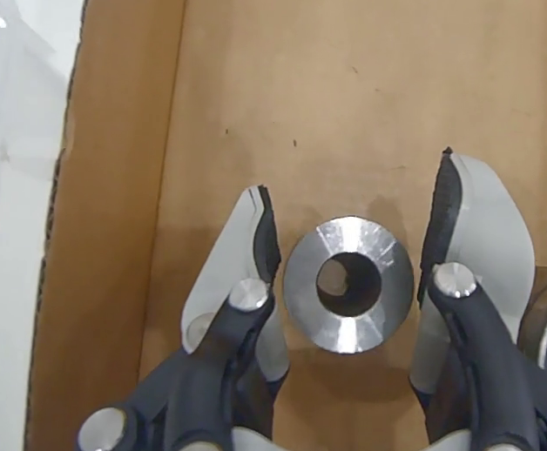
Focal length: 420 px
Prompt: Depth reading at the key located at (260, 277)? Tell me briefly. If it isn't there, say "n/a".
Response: n/a

Prompt: Work out which of the surface at (477, 130) and the surface at (93, 84) is closer to the camera. Use a full sentence.
Response: Of the surface at (477, 130) and the surface at (93, 84), the lower depth value goes to the surface at (93, 84).

Prompt: Is a steel bushing visible? Answer yes or no.
Response: yes

